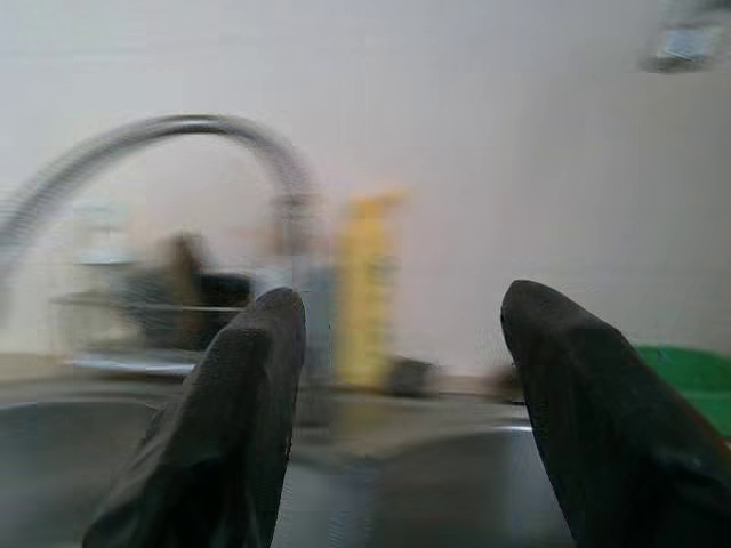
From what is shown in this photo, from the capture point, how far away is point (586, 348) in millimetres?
70

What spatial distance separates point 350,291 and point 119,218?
10.63 inches

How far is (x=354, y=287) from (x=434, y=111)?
19.4cm

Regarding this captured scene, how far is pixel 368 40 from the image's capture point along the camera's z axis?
47.0 centimetres

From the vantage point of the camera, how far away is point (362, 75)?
0.472m

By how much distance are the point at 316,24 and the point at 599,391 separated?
0.501m

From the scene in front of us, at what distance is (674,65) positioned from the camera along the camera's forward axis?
414 millimetres

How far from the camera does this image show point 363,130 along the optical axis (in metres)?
0.473

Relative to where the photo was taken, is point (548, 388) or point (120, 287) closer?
point (548, 388)

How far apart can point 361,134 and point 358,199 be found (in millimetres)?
69

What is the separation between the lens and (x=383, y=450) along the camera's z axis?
345 mm

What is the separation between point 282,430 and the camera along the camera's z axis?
72 millimetres

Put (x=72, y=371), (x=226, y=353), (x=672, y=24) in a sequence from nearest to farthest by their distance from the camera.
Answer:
(x=226, y=353), (x=672, y=24), (x=72, y=371)

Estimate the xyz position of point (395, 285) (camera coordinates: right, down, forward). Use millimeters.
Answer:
(30, 19, 480)

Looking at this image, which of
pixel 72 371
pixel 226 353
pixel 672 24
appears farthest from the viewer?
pixel 72 371

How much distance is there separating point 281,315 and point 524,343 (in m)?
0.046

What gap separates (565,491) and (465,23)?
18.77 inches

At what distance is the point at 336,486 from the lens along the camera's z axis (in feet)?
0.985

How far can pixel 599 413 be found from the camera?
0.061 metres

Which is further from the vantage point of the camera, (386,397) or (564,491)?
(386,397)

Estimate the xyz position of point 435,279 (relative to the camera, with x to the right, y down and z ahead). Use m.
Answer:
(0.071, 0.011, 0.474)

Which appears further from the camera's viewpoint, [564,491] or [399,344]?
[399,344]

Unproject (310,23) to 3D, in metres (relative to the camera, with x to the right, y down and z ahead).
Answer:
(-0.059, -0.254, 0.477)
